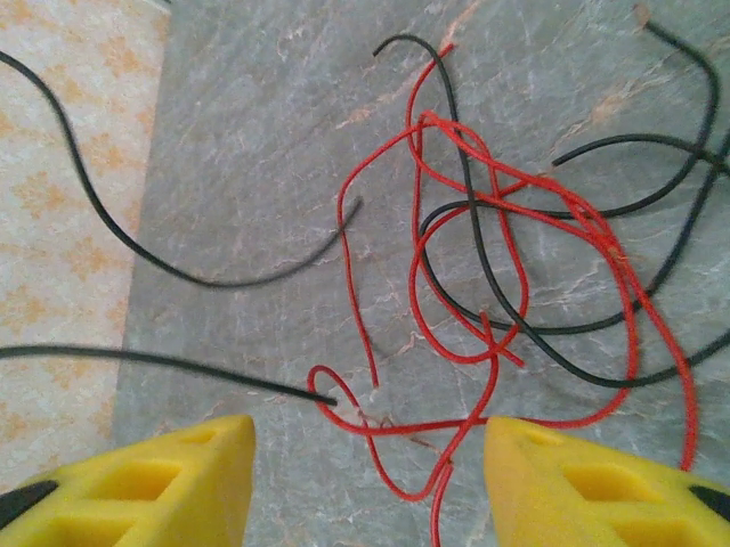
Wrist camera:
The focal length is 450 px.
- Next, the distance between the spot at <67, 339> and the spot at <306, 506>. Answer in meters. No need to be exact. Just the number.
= 0.45
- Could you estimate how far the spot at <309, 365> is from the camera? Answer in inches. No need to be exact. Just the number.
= 12
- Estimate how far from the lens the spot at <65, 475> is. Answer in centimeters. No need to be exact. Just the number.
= 7
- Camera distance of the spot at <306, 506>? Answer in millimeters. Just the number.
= 300
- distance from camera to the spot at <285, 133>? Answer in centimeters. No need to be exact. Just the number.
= 37
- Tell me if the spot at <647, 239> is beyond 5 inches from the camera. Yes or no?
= Yes
